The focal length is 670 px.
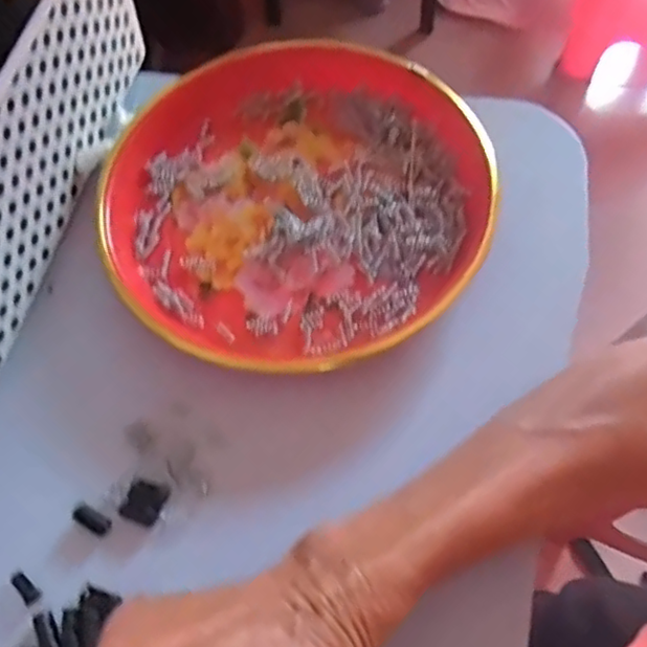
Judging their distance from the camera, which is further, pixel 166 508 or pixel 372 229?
pixel 372 229

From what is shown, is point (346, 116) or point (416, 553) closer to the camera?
point (416, 553)

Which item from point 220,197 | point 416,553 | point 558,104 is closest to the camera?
point 416,553

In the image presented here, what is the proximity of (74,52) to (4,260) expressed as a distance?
0.407 feet

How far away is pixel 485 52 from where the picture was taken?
5.268 feet

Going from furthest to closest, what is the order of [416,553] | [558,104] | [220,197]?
[558,104], [220,197], [416,553]

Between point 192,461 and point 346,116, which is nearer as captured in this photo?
point 192,461

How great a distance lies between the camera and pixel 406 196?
392mm

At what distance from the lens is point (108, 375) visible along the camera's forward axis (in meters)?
0.360

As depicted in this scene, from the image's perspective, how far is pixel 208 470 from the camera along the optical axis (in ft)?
1.084

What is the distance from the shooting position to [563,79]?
1.555 metres

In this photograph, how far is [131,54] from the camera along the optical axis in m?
0.439

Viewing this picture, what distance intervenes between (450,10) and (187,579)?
159.7cm

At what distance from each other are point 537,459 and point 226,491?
146mm

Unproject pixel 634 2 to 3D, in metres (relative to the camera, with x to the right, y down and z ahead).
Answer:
(0.616, -0.635, 1.328)

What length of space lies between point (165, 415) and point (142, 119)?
18.5cm

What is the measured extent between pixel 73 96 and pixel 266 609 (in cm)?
30.0

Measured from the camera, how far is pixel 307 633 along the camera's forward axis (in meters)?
0.225

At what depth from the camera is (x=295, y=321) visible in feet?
1.185

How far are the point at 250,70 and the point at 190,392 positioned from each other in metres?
0.215

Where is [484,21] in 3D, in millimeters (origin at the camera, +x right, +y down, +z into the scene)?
(381, -716, 1591)

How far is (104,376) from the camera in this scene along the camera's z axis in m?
0.361

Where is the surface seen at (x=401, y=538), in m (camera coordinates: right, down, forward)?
(0.029, 0.081, 0.252)
